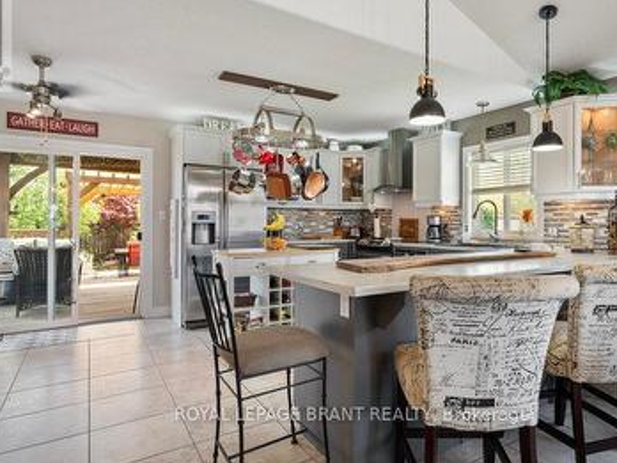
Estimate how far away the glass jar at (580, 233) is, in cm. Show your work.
Edge pixels: (582, 213), (582, 252)
True size ≈ 36.6 cm
Size in pixels = 252 − 213 = 39 px
Focal length ≈ 420 px
Depth = focal length × true size ÷ size in pixels = 420 × 36.6 ÷ 39 = 394.2 cm
